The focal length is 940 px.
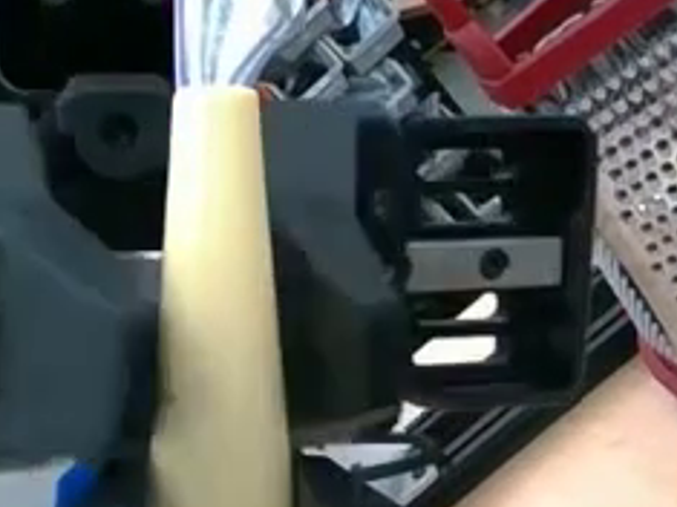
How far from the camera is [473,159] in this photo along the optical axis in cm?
20.1

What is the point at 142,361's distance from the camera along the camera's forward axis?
0.095 m

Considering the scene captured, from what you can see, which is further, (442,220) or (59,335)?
(442,220)

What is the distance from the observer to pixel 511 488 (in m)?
0.549

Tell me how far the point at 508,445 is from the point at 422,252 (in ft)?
1.348

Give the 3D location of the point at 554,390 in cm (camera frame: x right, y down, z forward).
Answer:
(4.3, 2.9, 20.4)

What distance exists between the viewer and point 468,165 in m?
0.201

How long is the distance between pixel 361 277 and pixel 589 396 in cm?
49.1

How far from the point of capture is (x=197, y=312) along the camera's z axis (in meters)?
0.098

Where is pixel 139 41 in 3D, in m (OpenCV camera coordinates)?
(-0.040, -0.043, 0.188)

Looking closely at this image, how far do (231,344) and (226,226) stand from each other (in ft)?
0.044

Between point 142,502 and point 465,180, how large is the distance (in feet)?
0.409

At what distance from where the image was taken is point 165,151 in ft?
0.580

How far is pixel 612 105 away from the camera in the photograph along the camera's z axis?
1.433 feet

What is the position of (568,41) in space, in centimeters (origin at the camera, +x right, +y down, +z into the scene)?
(9.0, -8.6, 42.3)

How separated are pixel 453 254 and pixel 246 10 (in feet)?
0.307

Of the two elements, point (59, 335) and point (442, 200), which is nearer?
point (59, 335)

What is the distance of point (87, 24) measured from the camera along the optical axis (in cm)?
18.4

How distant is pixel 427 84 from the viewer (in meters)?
2.236

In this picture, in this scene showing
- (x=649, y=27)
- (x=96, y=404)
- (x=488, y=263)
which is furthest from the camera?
(x=649, y=27)

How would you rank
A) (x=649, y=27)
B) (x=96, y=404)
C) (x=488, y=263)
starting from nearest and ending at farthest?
(x=96, y=404) → (x=488, y=263) → (x=649, y=27)

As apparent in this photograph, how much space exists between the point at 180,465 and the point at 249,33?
0.156 ft
